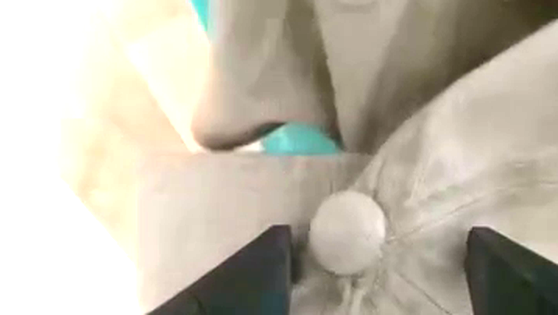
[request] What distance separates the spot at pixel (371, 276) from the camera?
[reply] About 105 mm.
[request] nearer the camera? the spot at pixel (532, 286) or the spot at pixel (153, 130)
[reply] The spot at pixel (532, 286).
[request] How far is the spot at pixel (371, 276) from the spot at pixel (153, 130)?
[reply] About 125 mm.
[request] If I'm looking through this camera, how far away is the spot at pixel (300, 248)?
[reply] About 112 mm.
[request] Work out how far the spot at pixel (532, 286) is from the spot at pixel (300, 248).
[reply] About 52 mm.
